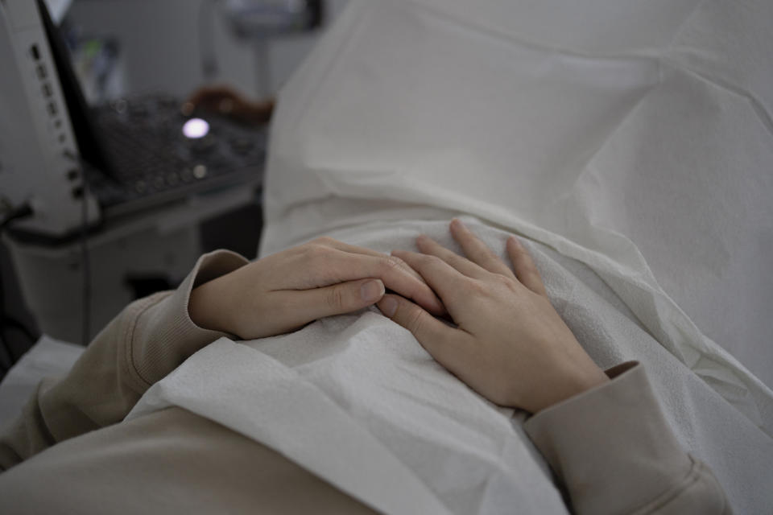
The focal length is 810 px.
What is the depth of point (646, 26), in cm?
63.5
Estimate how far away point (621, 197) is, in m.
0.585
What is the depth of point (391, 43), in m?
0.724
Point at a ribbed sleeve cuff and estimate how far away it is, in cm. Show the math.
Location: (175, 323)
Edges: (136, 377), (228, 250)
Size in the image = √((228 − 136)² + (377 − 250)²) = 157 px
True size ≈ 10.0 cm
Depth = focal length × true size ÷ size in the image = 810 × 10.0 ÷ 157 = 51.6 cm
